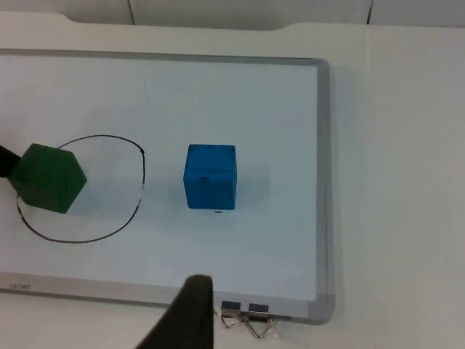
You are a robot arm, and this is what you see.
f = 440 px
**What's the minimum gripper opening that fits around the blue cube at (211, 171)?
1: 3.1 cm 2: 5.1 cm**
2

**How far back from the lens is the green cube at (47, 178)?
1: 43.9 cm 2: 67.2 cm**
1

**What's the depth of the blue cube at (211, 171) in this frame?
1: 170.2 cm 2: 42.9 cm 3: 85.5 cm**
2

**How distant is the blue cube at (211, 171) from the green cube at (47, 178)?
1: 66.4 cm 2: 16.1 cm 3: 32.7 cm**
2

